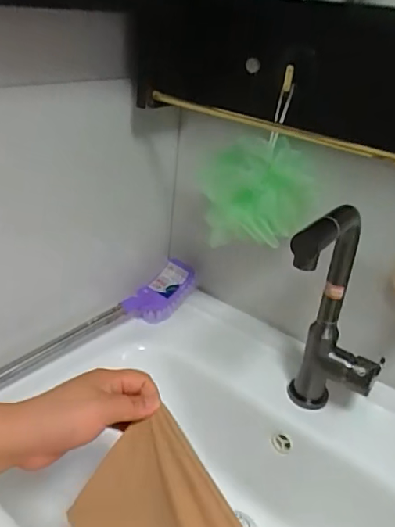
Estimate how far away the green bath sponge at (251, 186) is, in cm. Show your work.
Edges: (203, 191), (313, 191)
Physical size ~ 12.9 cm
Apparent size = 313 - 203 = 110 px
Focal length ~ 490 px
Distance from the camera = focal length * physical size / apparent size = 490 * 12.9 / 110 = 57.5 cm
